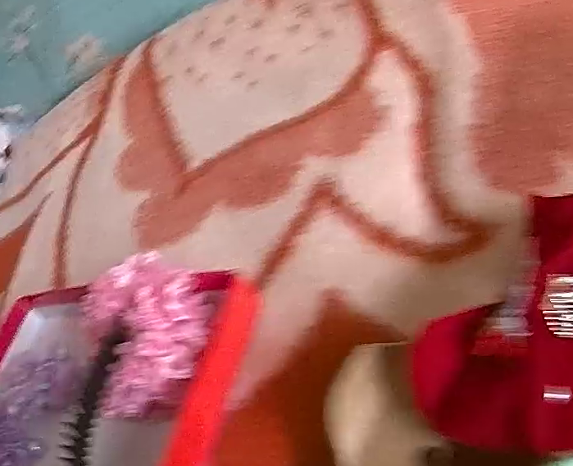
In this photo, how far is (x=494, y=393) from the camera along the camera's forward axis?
0.498 ft

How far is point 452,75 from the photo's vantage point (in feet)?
1.019

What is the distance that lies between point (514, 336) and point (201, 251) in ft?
0.675

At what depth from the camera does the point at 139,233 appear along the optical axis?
14.11 inches

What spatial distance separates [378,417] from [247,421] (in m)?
0.072

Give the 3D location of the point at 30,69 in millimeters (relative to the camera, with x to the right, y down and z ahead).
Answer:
(-282, -206, 516)

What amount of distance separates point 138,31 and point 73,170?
0.156m

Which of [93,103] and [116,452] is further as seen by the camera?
[93,103]

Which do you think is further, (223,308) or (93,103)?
(93,103)

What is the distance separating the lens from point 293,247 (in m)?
0.283

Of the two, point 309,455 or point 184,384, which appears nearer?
point 309,455

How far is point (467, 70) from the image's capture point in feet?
1.002

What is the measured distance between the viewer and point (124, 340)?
23.7cm

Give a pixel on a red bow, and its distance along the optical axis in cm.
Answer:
(535, 350), 15.4 cm

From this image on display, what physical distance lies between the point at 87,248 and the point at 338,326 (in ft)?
0.788

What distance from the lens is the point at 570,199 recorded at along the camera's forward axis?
8.16 inches

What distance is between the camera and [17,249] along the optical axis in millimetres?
452

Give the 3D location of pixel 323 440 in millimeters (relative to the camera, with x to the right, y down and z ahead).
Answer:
(17, 87, 201)
